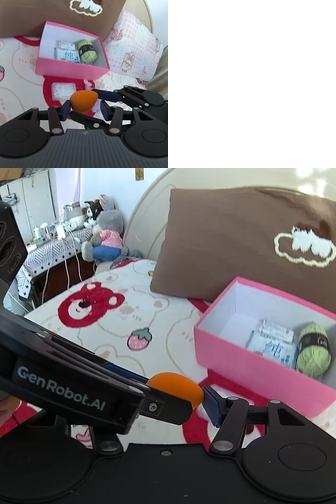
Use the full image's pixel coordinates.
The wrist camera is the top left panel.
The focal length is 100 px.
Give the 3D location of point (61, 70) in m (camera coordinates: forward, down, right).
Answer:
(0.348, -0.048, -0.083)

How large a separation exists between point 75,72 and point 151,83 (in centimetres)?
100.0

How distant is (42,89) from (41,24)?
0.934ft

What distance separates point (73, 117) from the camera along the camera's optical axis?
0.428 ft

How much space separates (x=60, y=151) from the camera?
4.4 centimetres

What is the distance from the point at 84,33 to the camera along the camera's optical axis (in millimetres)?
434

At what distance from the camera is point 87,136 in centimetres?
5.7

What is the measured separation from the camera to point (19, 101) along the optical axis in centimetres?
27.0

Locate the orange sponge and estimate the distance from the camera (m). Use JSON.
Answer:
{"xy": [83, 100], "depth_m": 0.150}

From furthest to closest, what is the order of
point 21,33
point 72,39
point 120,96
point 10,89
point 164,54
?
1. point 164,54
2. point 72,39
3. point 21,33
4. point 10,89
5. point 120,96

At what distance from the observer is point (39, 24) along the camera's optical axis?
1.132 feet

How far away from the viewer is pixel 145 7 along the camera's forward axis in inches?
15.69

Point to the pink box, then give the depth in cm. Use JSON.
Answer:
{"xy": [71, 71], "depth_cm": 36.6}

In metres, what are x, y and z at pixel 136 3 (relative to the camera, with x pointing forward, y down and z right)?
(0.388, -0.495, 0.326)

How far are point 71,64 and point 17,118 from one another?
0.888 feet

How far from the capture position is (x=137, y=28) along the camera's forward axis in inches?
18.71

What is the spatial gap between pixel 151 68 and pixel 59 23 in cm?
77.3

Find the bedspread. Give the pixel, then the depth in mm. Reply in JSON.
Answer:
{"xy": [11, 57], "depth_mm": 311}

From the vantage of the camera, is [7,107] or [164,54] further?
[164,54]

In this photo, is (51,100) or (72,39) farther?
(72,39)
